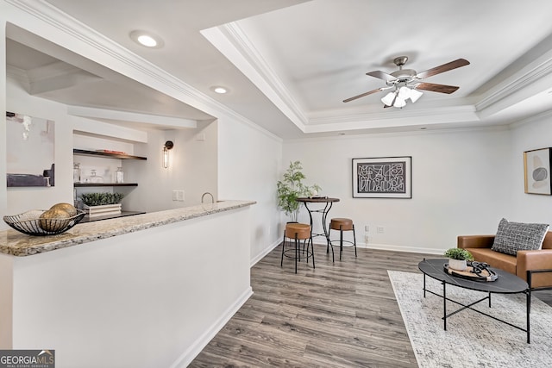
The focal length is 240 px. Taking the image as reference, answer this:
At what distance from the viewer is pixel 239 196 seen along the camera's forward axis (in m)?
3.57

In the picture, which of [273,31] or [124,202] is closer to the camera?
[273,31]

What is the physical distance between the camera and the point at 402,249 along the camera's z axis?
4.65 meters

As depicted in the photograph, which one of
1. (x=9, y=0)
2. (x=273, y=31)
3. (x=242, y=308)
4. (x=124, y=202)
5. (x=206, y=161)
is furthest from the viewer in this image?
(x=124, y=202)

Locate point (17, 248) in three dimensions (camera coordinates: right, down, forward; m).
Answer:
(-0.93, 0.23, 0.86)

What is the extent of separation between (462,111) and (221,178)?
392cm

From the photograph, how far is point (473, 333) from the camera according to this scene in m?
2.07

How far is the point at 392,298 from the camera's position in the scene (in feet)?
8.95

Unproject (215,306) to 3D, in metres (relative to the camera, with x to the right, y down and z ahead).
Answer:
(-0.55, 1.11, 2.16)

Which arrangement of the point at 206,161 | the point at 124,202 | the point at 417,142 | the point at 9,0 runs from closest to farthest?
the point at 9,0 → the point at 206,161 → the point at 124,202 → the point at 417,142

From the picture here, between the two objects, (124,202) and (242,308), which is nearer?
(242,308)

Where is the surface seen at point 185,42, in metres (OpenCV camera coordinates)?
(-0.63, -0.98, 1.66)

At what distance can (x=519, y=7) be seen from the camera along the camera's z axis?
5.79ft

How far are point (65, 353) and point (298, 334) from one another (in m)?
1.63

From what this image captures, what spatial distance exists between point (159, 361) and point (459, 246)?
3717 mm

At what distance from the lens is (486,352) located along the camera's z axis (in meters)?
1.85

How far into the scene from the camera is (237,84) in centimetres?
233

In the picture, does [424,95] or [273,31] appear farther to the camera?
[424,95]

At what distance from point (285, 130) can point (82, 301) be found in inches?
149

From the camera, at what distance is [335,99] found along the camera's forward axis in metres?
3.76

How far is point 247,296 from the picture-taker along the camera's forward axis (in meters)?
2.72

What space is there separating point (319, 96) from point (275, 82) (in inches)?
42.5

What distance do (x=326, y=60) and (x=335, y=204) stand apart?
3.14 meters
